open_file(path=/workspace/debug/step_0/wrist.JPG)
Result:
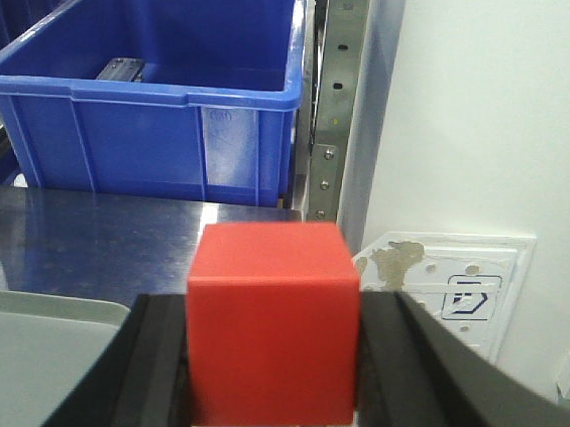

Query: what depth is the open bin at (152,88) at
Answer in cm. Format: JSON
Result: {"answer_cm": 50.2}
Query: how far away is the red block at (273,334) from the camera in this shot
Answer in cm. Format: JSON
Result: {"answer_cm": 9.4}
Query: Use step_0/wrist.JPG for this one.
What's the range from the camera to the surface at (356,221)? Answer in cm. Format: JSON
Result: {"answer_cm": 88.9}
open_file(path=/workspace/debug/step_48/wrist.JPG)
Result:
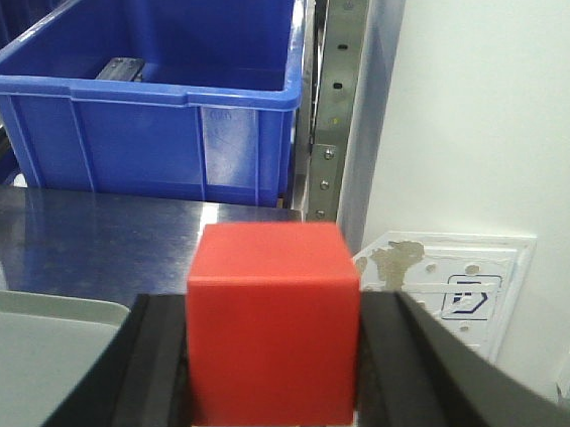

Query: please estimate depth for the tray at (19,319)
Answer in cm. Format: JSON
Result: {"answer_cm": 40.2}
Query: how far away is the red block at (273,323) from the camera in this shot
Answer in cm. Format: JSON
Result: {"answer_cm": 10.1}
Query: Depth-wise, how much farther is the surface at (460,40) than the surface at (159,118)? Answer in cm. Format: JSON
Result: {"answer_cm": 15.9}
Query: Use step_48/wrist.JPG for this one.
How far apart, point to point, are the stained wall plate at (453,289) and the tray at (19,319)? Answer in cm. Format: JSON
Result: {"answer_cm": 70.1}
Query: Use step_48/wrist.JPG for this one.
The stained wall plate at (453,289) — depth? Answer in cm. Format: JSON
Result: {"answer_cm": 88.8}
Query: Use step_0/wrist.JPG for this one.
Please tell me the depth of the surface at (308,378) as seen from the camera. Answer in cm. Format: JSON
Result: {"answer_cm": 10.0}
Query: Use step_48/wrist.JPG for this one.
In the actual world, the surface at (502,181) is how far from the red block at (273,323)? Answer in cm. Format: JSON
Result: {"answer_cm": 77.5}
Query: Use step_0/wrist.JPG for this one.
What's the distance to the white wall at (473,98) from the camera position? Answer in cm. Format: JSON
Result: {"answer_cm": 72.7}
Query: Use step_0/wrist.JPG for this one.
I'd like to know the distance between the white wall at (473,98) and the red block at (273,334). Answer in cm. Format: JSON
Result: {"answer_cm": 71.5}
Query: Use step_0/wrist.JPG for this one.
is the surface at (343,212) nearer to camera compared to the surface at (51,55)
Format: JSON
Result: {"answer": false}
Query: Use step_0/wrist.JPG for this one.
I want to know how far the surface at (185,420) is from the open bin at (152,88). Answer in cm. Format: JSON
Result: {"answer_cm": 46.0}
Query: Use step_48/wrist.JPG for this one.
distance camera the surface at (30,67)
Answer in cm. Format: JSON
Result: {"answer_cm": 59.2}
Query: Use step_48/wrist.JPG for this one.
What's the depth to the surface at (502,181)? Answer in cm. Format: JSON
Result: {"answer_cm": 79.4}
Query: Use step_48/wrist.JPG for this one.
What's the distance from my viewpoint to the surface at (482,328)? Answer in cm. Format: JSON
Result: {"answer_cm": 93.1}
